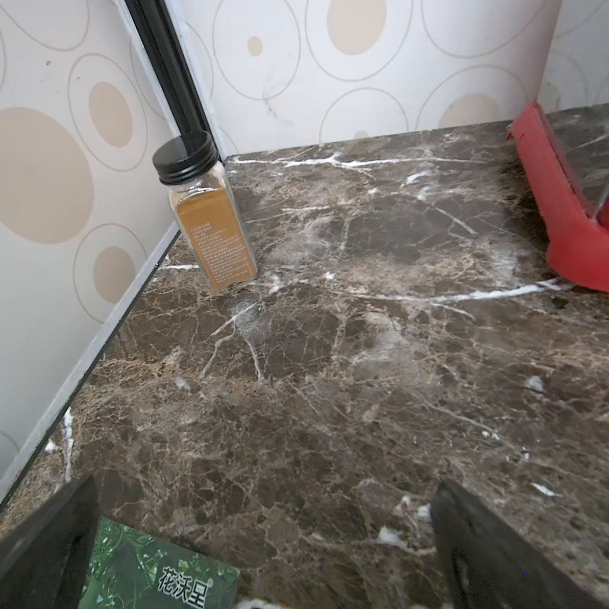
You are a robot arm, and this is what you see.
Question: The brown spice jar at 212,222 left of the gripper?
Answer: yes

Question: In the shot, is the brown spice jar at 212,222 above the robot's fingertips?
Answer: yes

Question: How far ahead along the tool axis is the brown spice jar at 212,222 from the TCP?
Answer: 7 in

